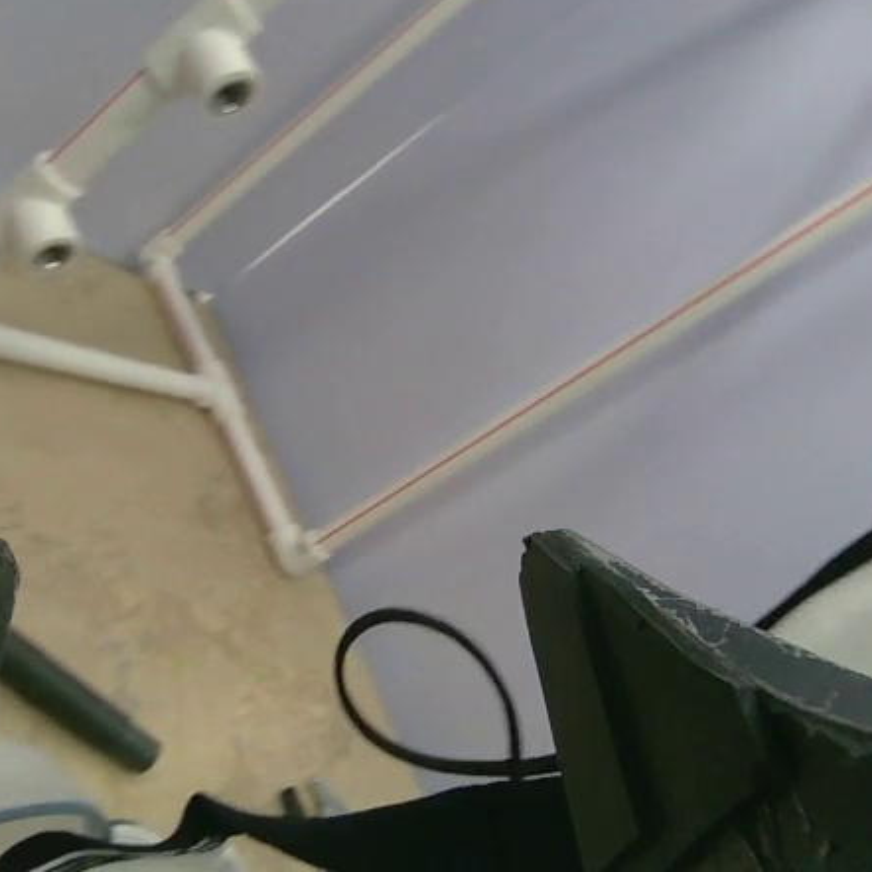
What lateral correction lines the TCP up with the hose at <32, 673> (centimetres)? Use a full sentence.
Lining my fingers up with the hose at <32, 673> takes a sideways move of 16.2 centimetres left.
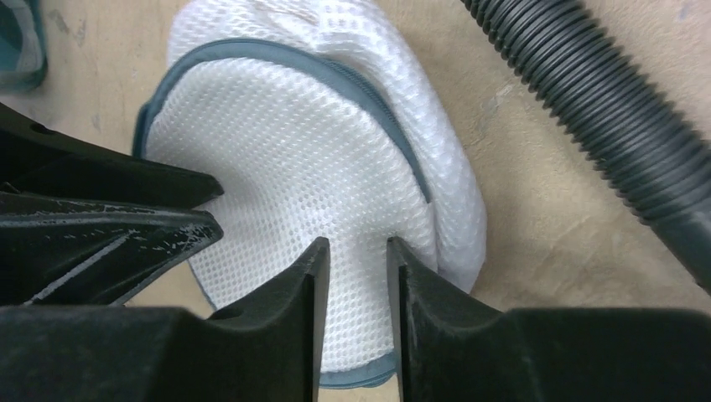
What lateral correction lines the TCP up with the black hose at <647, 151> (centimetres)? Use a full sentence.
Lining my fingers up with the black hose at <647, 151> takes a sideways move of 7.7 centimetres right.
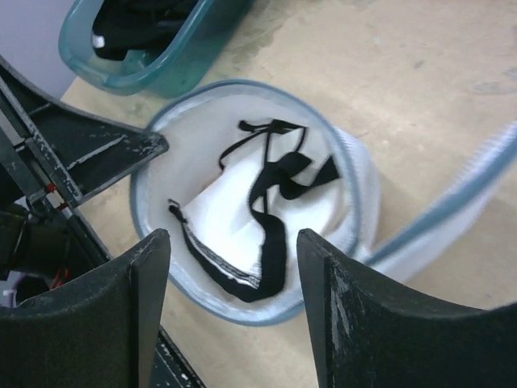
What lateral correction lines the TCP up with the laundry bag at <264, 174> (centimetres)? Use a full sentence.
Lining my fingers up with the laundry bag at <264, 174> takes a sideways move of 2.3 centimetres right.
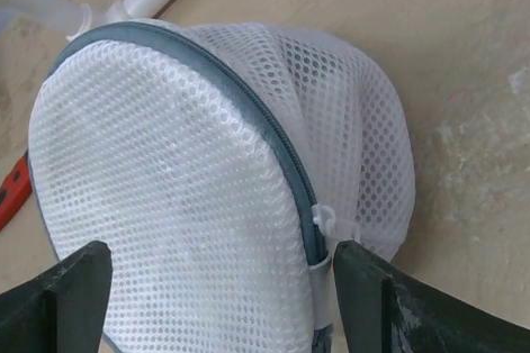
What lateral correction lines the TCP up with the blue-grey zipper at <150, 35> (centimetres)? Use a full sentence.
Lining my fingers up with the blue-grey zipper at <150, 35> takes a sideways move of 2.4 centimetres left.
